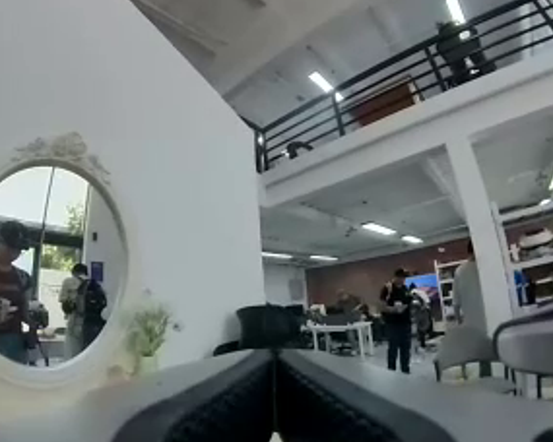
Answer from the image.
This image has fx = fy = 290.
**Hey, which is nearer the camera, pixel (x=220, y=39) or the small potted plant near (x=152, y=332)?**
the small potted plant near (x=152, y=332)

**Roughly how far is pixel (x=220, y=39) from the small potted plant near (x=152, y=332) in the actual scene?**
20.1 feet

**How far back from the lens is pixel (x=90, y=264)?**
2.6 feet

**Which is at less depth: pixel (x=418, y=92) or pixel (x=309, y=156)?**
pixel (x=418, y=92)

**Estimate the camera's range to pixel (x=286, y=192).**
12.9 feet

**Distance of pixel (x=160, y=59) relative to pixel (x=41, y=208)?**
2.8 feet

